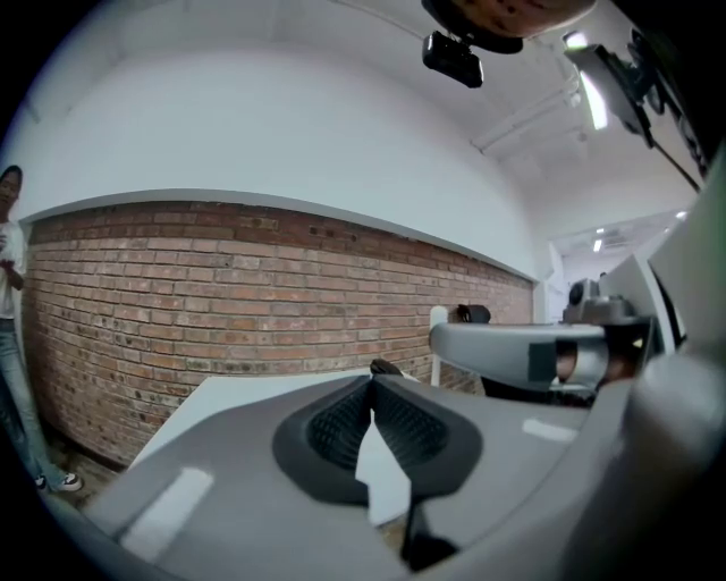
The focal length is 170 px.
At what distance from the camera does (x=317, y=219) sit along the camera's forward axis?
699mm

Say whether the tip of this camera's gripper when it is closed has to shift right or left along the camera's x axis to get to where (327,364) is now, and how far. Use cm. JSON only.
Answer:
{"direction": "left", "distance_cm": 16.5}

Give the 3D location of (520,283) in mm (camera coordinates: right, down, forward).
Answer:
(1921, -92, 1692)

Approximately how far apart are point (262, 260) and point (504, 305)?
1.963m

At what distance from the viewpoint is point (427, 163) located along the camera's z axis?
2.886ft

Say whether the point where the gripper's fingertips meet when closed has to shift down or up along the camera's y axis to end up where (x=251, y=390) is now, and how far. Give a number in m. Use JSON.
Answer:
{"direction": "down", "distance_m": 0.275}

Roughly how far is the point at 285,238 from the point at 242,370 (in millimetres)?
540

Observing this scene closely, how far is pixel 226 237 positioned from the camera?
1.759 ft

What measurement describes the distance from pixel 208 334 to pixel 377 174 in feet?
3.167

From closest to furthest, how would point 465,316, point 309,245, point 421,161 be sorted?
point 309,245
point 421,161
point 465,316

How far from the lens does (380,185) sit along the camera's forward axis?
2.308 ft

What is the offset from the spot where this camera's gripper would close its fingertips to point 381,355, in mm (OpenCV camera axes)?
(71, 258, 672)

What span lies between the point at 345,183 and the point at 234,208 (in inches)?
18.28

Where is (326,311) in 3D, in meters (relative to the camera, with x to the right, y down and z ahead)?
(-0.160, 0.086, 0.689)

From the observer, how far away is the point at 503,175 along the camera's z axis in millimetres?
1561

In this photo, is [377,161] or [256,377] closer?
[256,377]

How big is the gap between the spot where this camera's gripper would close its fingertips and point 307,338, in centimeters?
60.3

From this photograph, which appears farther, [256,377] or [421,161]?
[421,161]

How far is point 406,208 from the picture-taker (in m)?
0.758

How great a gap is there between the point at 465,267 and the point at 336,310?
986 millimetres

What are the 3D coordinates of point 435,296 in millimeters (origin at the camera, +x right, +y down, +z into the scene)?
(413, 37, 967)

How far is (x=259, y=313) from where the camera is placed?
0.577m

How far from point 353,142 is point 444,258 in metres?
0.837

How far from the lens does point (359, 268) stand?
769 mm

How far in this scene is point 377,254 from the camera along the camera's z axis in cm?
81.6

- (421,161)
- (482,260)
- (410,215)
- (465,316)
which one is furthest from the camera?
(482,260)

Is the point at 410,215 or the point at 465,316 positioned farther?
the point at 465,316
